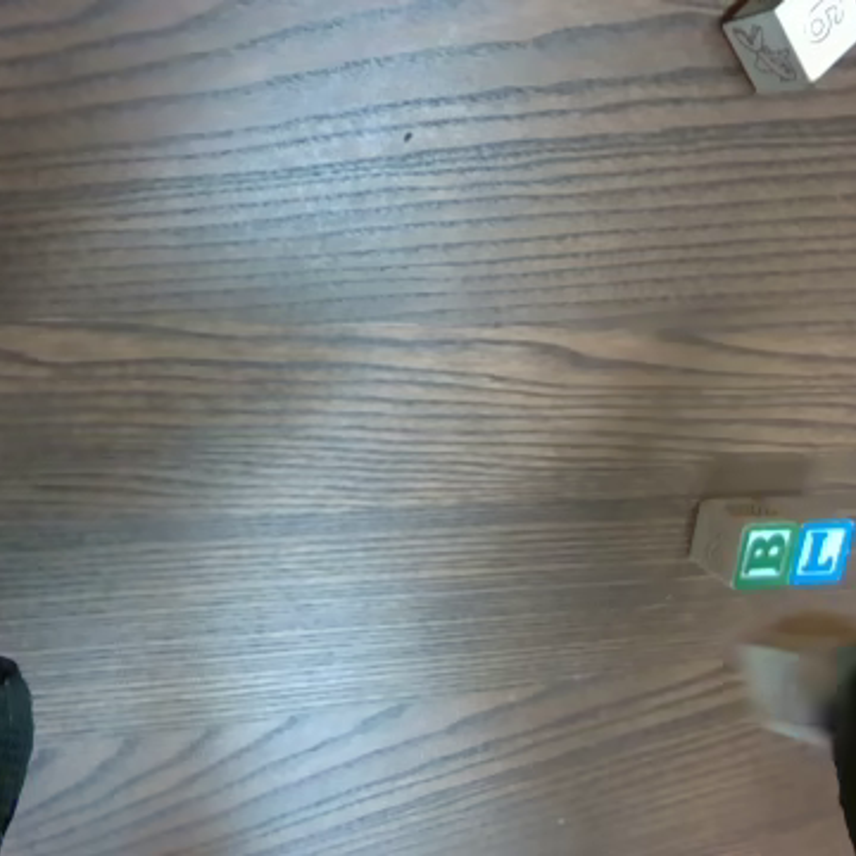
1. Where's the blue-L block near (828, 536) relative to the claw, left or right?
Right, judging by the image.
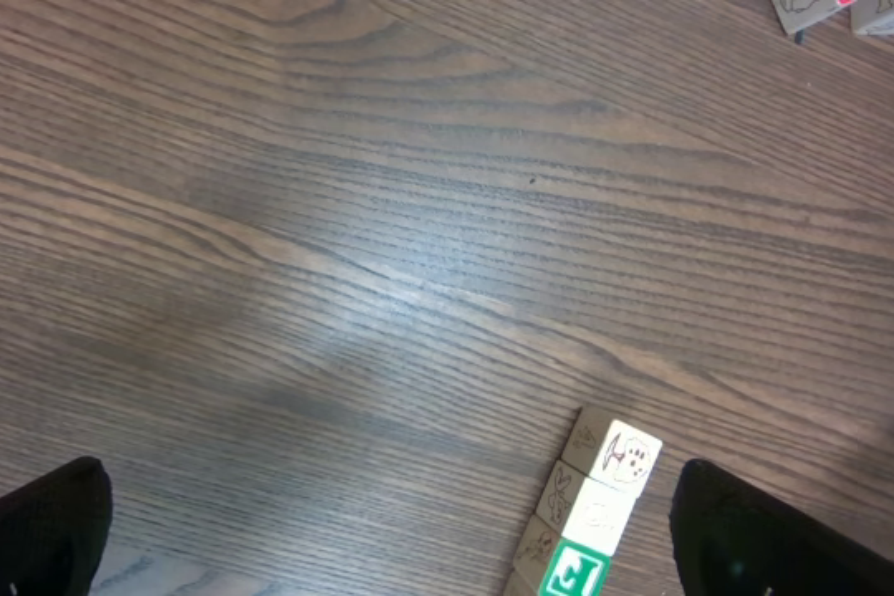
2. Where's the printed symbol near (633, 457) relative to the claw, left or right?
Right, judging by the image.
